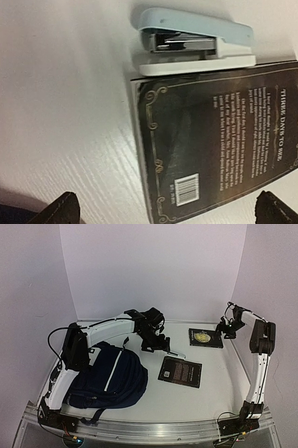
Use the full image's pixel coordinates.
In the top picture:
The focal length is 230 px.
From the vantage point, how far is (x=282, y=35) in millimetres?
226

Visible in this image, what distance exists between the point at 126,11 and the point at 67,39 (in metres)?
0.052

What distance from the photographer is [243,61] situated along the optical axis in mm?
183

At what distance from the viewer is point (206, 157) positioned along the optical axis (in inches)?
8.07

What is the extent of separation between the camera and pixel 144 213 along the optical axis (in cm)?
21.1

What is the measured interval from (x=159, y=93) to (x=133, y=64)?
0.105 feet

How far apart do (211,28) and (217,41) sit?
0.040 feet

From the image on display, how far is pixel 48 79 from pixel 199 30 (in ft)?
0.400

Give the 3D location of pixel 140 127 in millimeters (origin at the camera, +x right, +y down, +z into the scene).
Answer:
(-7, 12, 178)

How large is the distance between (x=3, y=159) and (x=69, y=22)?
0.122 metres

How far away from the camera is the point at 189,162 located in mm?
200

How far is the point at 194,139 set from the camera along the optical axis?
19.6 centimetres

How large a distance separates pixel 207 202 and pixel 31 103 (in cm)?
18.6

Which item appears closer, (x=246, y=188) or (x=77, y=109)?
(x=77, y=109)

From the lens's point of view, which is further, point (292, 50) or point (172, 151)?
point (292, 50)

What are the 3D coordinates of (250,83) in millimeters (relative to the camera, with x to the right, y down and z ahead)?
(95, -26, 202)

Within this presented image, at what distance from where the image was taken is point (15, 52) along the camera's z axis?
6.04 inches

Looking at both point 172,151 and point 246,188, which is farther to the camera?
point 246,188

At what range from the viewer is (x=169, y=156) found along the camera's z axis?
193mm

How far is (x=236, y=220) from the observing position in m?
0.253

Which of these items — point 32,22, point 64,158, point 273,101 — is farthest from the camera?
point 273,101

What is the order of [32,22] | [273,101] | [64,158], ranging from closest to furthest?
[32,22] < [64,158] < [273,101]

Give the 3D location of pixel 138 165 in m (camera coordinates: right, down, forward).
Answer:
(-0.009, 0.047, 0.200)
